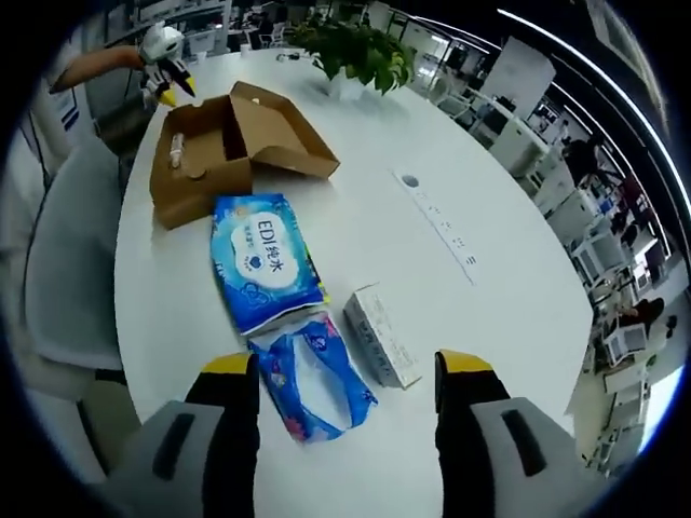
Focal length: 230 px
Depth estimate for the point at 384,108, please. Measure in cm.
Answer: 67.7
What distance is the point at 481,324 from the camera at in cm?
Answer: 32.3
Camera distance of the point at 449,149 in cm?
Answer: 62.0
